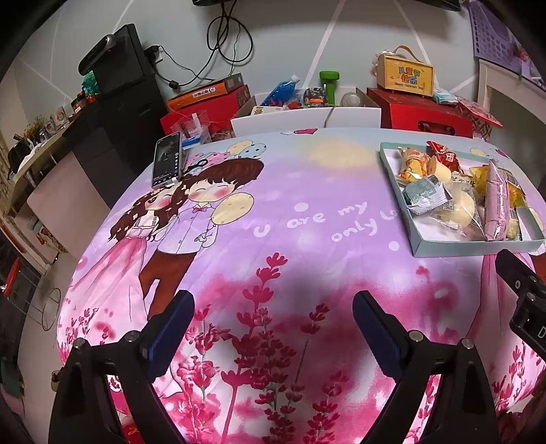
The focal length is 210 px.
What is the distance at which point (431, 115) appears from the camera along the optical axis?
40.3cm

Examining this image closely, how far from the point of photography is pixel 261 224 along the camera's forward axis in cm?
27.2

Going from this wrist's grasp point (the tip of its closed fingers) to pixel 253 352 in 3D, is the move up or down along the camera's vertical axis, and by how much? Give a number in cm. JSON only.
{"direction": "down", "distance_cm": 7.2}

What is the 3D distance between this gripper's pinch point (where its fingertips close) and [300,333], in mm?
74

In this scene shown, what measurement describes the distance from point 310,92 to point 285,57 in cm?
18.3

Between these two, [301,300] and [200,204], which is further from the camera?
[200,204]

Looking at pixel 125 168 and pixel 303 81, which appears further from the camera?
pixel 303 81

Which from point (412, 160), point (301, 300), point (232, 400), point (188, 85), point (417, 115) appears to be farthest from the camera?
point (188, 85)

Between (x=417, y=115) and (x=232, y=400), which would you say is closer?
(x=232, y=400)

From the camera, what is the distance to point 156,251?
28.1 centimetres

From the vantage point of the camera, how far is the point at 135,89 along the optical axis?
19.78 inches

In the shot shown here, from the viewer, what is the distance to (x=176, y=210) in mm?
330

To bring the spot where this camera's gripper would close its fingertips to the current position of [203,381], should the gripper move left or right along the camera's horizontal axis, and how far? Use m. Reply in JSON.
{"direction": "left", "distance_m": 0.064}

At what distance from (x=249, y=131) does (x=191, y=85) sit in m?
0.478

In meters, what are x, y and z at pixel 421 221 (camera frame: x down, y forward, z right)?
(-0.018, 0.222, 0.195)

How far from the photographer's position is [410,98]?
469 mm

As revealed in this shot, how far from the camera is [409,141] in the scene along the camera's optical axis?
0.361m

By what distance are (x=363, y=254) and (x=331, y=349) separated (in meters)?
0.108

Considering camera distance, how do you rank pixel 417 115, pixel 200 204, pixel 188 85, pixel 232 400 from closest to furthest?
1. pixel 232 400
2. pixel 200 204
3. pixel 417 115
4. pixel 188 85

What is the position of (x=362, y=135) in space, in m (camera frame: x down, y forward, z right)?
(-0.219, 0.396, 0.199)

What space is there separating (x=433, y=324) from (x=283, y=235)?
7.85 inches

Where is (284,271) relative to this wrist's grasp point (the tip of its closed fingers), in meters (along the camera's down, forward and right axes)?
(0.004, 0.090, 0.014)

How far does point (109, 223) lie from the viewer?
0.359 m

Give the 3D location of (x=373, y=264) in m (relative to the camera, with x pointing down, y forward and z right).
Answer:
(0.031, 0.204, 0.108)

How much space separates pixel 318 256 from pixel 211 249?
5.27 inches

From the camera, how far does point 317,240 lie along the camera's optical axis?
0.240 m

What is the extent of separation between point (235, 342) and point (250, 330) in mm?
19
